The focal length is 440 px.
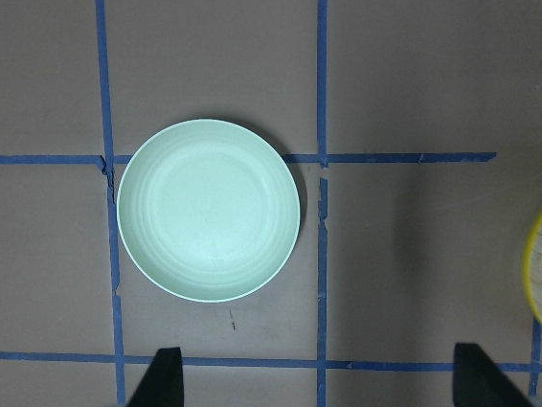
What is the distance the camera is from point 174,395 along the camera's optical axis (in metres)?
0.140

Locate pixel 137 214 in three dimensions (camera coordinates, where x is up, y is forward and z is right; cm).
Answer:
(-1.3, 50.2, -15.0)

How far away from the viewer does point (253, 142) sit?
47.7cm

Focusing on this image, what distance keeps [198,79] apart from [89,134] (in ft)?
0.462

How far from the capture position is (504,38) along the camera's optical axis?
18.08 inches

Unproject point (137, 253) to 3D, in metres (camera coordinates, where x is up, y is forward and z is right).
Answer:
(-0.056, 0.500, -0.149)

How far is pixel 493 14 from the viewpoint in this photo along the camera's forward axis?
45.7cm

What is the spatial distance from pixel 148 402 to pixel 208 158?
0.395m

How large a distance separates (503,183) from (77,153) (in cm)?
47.8

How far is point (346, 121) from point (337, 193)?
81 mm

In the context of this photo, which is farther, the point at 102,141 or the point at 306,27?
the point at 102,141

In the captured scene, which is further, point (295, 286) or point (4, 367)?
point (4, 367)

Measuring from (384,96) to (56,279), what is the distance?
0.434 metres

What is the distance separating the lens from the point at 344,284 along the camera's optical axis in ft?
1.668

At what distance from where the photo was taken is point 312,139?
0.489 meters

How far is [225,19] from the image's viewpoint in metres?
0.480

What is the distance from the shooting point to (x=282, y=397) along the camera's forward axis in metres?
0.533

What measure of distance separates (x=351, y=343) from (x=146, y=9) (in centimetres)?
44.1

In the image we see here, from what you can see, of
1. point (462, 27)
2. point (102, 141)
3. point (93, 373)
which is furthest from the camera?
point (93, 373)

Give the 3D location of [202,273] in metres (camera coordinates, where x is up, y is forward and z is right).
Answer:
(-0.080, 0.513, -0.079)

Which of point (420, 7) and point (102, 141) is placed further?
point (102, 141)

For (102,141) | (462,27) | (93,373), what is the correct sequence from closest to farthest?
(462,27), (102,141), (93,373)

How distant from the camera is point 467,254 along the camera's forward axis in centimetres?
49.2
